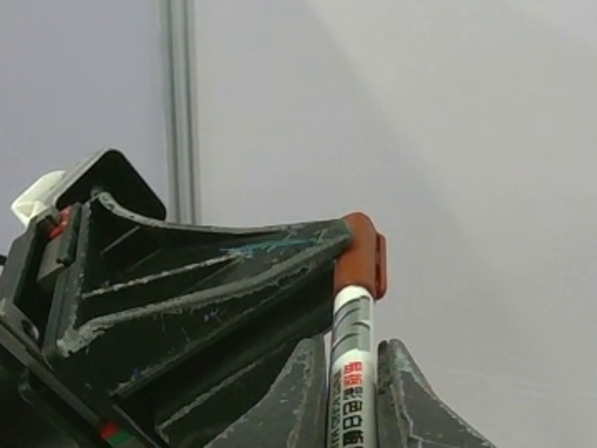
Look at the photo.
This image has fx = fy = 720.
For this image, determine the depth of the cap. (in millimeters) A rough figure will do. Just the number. 191
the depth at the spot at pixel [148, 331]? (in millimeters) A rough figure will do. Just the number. 193
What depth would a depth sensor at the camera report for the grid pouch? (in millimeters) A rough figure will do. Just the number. grid pouch not visible
